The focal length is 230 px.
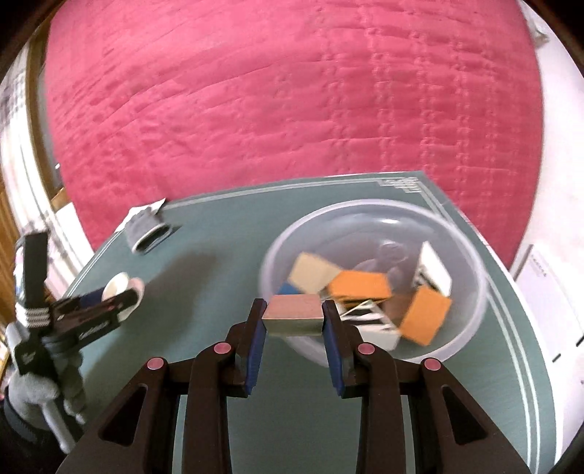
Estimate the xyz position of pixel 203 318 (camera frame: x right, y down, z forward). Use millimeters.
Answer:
(-94, 77, 218)

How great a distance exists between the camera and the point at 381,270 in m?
0.223

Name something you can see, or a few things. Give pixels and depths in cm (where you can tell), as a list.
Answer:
- wooden block [294, 315]: 10.1 cm
- clear plastic bowl [464, 325]

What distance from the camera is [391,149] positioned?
1.361ft

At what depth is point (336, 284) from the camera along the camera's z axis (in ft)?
0.590

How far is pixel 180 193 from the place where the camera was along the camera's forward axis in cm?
51.4

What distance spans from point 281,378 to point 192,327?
112 millimetres

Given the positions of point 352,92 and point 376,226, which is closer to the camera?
point 376,226

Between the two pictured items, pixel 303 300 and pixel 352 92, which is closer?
pixel 303 300

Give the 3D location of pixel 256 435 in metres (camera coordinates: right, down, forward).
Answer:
(-0.026, 0.138, 0.119)

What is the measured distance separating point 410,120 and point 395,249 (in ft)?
1.053

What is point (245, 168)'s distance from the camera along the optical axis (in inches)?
18.63

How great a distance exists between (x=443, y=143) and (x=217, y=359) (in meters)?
0.548

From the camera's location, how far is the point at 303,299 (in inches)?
4.47

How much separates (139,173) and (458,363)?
0.722 m

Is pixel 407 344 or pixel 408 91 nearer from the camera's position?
pixel 407 344

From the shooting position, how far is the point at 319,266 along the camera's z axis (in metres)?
0.173

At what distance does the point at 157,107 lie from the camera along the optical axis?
0.387 meters
